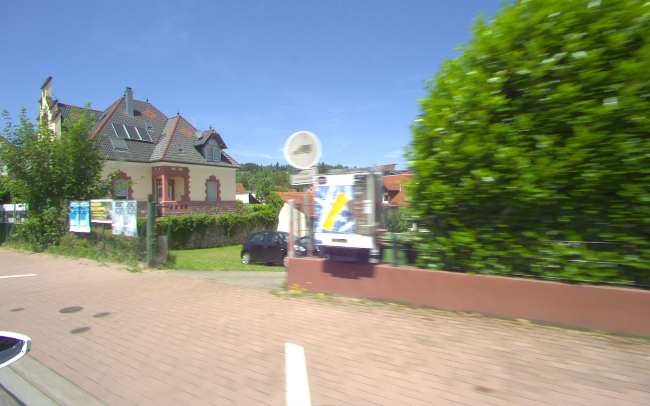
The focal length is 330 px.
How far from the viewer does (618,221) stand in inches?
135

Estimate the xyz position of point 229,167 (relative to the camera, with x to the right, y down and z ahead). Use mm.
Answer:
(-10719, -4486, 37043)

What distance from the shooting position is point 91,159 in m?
12.5

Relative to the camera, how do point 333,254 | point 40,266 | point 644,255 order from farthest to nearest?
point 40,266 > point 333,254 > point 644,255

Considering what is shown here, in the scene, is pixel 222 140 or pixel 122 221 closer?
pixel 122 221

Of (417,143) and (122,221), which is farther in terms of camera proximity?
(122,221)

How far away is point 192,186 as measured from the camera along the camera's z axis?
33.9 meters

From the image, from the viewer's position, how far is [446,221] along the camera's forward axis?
14.2 ft

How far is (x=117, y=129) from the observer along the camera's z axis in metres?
32.1

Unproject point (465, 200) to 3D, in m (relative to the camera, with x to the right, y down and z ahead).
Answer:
(1.75, -0.10, 4.16)

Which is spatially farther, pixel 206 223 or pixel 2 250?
pixel 206 223

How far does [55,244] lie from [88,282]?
577 centimetres

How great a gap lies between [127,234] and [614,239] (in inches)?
370

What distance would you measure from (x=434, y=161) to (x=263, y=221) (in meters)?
30.0

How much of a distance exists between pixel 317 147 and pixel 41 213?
1048cm

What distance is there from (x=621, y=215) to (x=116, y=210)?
997 centimetres

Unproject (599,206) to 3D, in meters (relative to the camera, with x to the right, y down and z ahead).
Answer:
(2.90, -0.02, 3.52)

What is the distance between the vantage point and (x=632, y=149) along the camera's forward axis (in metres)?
3.24

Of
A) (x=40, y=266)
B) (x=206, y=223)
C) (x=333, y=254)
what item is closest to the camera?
(x=333, y=254)

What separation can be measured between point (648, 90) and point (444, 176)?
6.86 feet

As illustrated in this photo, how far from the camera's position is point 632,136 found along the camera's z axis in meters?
3.39

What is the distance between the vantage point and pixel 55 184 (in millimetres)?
10617

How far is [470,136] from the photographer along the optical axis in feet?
14.0
